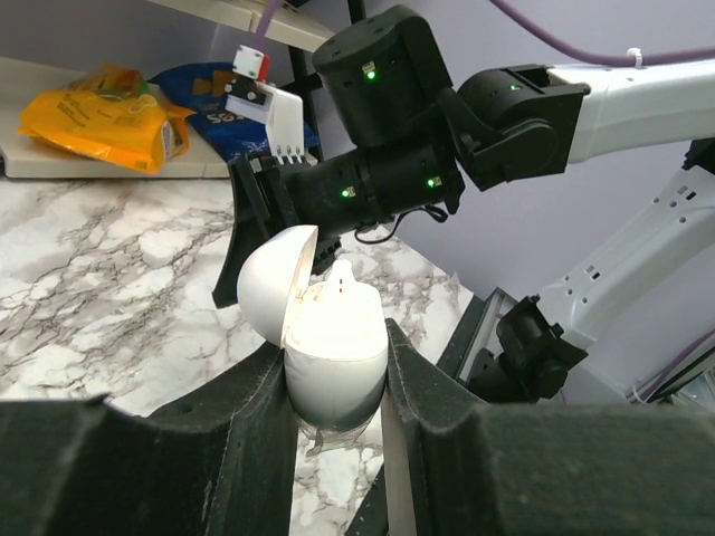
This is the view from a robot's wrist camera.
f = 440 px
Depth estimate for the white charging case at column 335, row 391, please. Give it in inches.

3.6 in

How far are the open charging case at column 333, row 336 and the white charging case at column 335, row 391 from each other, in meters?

0.012 m

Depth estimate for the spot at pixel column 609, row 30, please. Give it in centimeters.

61.4 cm

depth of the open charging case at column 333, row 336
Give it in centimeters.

9.6 cm

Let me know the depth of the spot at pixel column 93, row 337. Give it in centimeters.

36.5 cm

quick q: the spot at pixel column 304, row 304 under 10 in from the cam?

yep

